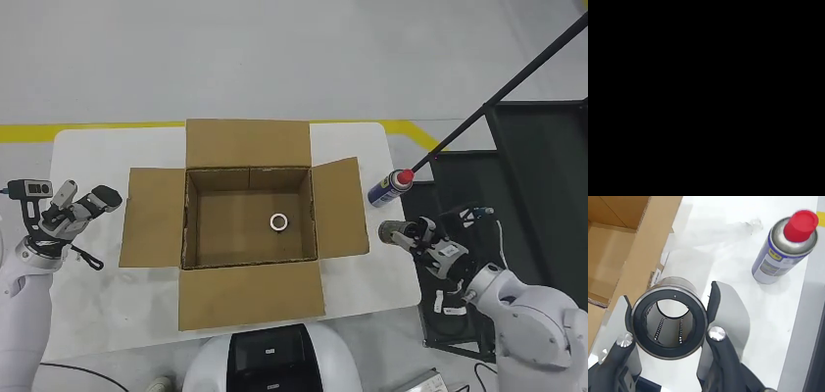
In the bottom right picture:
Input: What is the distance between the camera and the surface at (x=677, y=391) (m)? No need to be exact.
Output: Its depth is about 0.39 m.
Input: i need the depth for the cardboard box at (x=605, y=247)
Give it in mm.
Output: It's 468 mm away.
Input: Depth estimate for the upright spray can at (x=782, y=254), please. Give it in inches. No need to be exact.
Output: Estimated at 11 in.
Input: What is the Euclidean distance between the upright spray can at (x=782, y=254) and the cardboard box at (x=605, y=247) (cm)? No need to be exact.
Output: Around 47 cm.
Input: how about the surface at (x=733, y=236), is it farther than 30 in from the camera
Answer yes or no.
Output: no
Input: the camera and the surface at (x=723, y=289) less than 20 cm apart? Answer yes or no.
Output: yes
